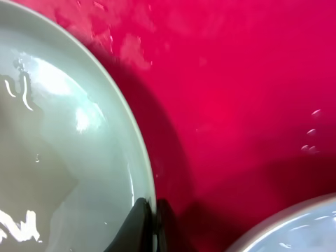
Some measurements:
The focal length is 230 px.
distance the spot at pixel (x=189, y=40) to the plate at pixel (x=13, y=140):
10 cm.
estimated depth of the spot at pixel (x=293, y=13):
10 cm.
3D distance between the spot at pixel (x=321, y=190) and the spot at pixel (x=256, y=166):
3 cm.
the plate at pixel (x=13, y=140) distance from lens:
11 cm.
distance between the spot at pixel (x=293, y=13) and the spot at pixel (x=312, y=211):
8 cm.
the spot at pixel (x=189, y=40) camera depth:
11 cm.
